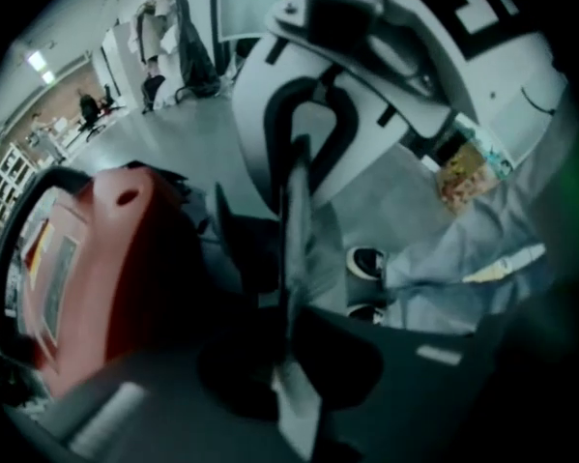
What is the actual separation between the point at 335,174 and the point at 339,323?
8.4 cm

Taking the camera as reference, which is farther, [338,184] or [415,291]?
[415,291]

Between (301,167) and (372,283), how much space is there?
49.5 cm

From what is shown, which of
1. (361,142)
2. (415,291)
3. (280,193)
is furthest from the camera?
(415,291)

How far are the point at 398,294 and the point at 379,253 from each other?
0.142 m

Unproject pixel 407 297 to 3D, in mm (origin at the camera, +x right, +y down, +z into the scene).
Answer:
(339, 185, 332)

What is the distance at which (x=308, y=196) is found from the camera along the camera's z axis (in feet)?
0.305

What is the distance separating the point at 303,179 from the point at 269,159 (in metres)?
0.025

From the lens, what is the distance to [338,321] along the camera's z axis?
0.070m

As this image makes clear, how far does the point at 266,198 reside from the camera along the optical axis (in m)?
0.103

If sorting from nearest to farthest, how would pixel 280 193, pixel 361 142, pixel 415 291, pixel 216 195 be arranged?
pixel 216 195
pixel 361 142
pixel 280 193
pixel 415 291

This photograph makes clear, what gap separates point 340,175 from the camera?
0.273 ft

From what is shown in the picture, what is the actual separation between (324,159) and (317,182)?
0.048ft

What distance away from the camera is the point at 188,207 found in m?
0.096

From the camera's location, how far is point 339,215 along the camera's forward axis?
1.715ft

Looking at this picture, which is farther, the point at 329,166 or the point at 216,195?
the point at 329,166

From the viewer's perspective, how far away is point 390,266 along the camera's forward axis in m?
0.394

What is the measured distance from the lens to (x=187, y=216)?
8.4cm

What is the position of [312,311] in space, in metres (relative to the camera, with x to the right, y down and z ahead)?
(0.016, 0.054, 0.090)

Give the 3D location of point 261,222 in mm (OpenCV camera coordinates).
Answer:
(-19, -6, 98)

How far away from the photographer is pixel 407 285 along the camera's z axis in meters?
0.362

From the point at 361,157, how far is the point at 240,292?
0.108 metres

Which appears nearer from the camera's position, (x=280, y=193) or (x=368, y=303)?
(x=280, y=193)
